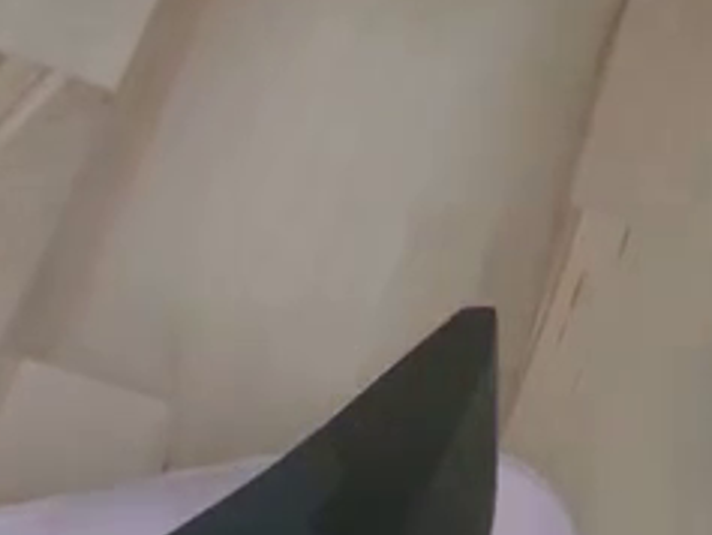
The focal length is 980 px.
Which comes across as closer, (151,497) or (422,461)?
(422,461)

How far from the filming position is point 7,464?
283 millimetres

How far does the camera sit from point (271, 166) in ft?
0.98

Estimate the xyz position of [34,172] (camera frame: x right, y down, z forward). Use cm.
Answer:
(-8.9, -2.8, 29.5)

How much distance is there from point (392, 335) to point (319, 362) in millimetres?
22

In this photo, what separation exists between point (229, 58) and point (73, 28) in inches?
1.78

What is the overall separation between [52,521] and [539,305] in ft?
0.47

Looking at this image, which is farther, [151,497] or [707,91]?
[707,91]

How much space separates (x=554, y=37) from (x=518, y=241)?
7.0cm

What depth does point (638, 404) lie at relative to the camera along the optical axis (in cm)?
29.4

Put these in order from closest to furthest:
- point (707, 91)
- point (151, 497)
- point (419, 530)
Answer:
point (419, 530) < point (151, 497) < point (707, 91)

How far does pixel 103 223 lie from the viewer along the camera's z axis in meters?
0.29

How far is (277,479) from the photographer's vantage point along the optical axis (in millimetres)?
70

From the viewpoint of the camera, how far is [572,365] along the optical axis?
0.968 feet

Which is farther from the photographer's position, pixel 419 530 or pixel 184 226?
pixel 184 226

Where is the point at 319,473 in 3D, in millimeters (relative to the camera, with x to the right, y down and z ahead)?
(-2, 14, 71)

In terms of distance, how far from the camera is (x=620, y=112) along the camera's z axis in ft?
1.01

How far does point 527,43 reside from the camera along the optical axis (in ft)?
1.02

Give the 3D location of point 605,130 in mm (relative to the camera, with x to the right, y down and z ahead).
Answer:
(81, -44, 307)

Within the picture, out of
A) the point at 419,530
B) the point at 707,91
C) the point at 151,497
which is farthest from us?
the point at 707,91

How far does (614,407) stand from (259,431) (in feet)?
0.34

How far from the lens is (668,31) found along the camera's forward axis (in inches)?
12.36
